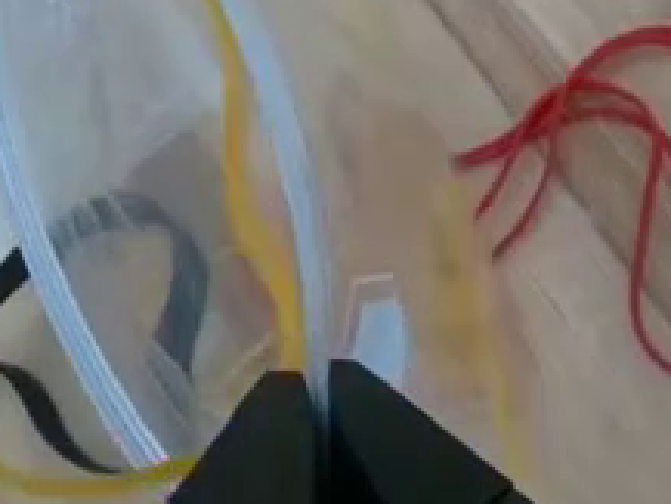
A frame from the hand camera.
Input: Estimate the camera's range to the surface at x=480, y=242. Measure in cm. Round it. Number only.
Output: 27
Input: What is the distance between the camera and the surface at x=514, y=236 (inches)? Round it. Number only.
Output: 11
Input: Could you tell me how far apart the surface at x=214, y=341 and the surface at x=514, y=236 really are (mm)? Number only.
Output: 86
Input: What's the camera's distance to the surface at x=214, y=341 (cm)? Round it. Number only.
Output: 28
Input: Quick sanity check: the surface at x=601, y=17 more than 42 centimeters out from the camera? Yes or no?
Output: No.
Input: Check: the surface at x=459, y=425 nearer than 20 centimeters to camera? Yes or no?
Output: No.
